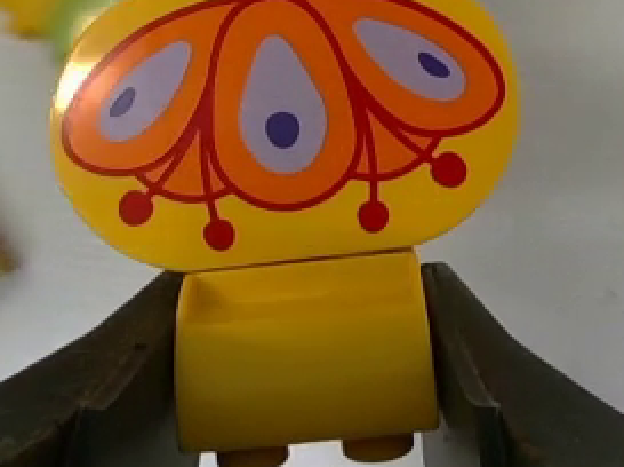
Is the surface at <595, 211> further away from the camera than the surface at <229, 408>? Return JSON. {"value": true}
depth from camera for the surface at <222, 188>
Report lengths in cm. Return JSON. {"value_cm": 11.9}
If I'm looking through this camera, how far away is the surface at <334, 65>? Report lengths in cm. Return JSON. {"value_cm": 11.6}
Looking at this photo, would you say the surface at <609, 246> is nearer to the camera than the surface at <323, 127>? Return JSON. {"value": false}
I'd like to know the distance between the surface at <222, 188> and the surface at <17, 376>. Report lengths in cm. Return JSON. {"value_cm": 3.6}
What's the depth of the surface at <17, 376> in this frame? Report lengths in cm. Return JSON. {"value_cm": 9.7}
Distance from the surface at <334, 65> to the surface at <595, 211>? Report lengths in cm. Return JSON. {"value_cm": 13.2}
